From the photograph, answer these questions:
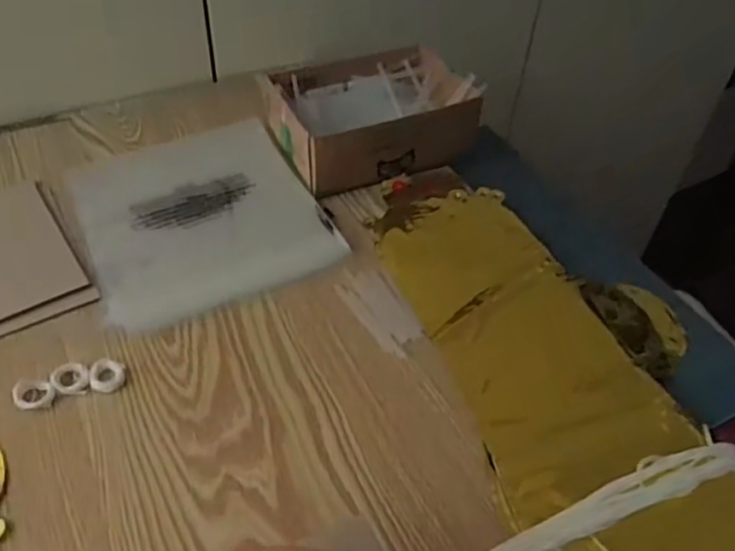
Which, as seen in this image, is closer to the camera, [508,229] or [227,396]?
[227,396]

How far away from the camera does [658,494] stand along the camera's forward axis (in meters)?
0.442

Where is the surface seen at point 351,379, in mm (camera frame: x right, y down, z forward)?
(-13, 79, 504)

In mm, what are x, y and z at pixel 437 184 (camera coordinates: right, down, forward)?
(69, -90, 665)

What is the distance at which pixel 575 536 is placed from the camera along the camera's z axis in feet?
1.391

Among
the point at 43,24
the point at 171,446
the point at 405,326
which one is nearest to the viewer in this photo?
the point at 171,446

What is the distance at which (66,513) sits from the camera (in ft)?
1.371

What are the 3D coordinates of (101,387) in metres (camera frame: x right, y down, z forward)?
(-0.197, 0.083, 0.482)

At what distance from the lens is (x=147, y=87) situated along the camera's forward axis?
0.790 metres

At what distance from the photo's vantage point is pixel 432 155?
2.187 feet

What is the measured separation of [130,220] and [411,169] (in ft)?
0.906

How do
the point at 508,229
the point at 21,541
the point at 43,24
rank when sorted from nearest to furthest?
the point at 21,541, the point at 508,229, the point at 43,24

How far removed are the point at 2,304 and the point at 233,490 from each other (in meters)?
0.267

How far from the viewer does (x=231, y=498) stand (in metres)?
0.431

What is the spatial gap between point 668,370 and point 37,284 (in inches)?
20.68

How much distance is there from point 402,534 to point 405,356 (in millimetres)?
139

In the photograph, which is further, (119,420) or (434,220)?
(434,220)

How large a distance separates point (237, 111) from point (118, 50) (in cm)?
15.5

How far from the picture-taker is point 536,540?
42.0 cm

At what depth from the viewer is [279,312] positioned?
544mm

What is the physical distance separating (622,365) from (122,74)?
2.049 ft

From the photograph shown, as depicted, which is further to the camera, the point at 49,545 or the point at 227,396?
the point at 227,396

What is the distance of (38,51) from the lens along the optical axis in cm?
71.7
